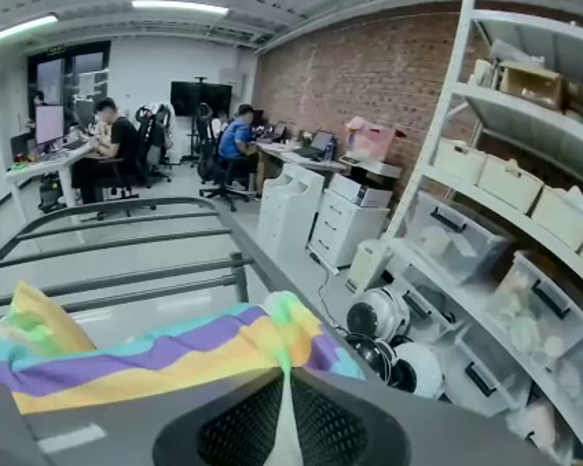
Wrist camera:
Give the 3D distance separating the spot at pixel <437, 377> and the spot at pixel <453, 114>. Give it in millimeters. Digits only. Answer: 1201
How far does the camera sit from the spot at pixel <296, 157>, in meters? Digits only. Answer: 2.048
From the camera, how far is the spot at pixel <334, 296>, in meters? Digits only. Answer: 1.465
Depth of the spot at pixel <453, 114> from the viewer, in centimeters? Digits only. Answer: 84.4
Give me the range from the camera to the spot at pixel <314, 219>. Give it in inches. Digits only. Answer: 74.8
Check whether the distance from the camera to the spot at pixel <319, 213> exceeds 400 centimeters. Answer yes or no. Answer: no
